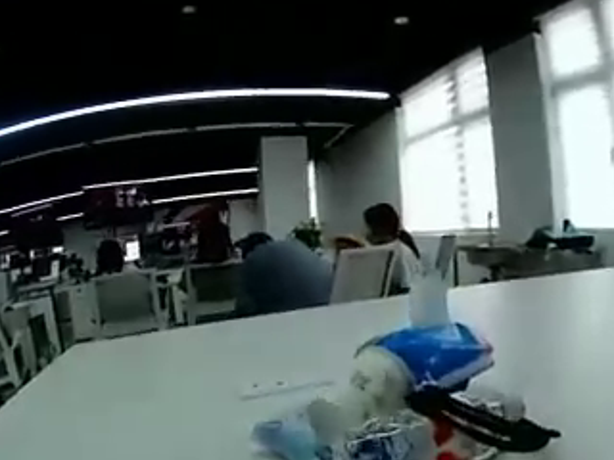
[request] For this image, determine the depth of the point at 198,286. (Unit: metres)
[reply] approx. 2.870m
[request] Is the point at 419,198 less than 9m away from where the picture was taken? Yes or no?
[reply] yes
